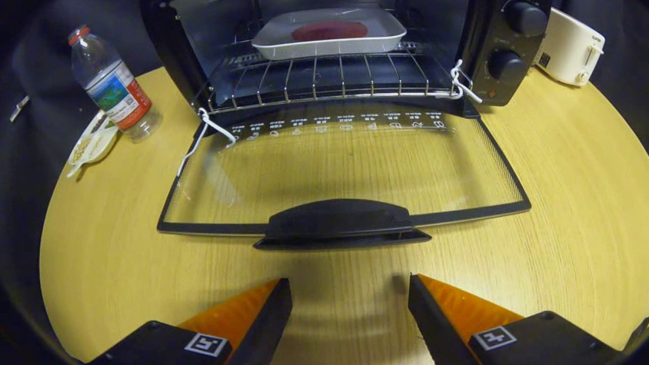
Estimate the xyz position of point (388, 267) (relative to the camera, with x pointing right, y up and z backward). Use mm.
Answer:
(44, -69, -163)

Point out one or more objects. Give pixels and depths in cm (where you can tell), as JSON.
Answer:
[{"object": "water bottle", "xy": [111, 86]}, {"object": "wire rack", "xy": [322, 79]}, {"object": "toaster oven", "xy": [342, 34], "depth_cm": 20.8}, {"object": "cream-coloured appliance", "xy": [569, 48]}, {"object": "door handle", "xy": [342, 223], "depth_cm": 14.3}]

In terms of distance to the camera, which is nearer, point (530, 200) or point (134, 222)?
point (530, 200)

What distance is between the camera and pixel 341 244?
0.164m

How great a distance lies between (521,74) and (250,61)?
0.307m

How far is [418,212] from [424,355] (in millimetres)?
124

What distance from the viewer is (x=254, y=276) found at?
172 millimetres

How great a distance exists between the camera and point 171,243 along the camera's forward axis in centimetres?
19.4

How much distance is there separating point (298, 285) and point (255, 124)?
0.510 feet

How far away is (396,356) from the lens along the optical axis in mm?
124

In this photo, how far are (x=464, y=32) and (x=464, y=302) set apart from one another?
0.228 metres

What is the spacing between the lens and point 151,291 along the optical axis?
16.7 centimetres

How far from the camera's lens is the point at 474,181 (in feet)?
0.621

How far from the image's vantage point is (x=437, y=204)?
0.182 metres

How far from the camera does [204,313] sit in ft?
0.323

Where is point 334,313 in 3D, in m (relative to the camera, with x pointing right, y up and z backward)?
(0.004, -0.102, -0.150)

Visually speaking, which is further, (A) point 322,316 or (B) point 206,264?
(B) point 206,264

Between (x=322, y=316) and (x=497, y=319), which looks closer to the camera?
(x=497, y=319)
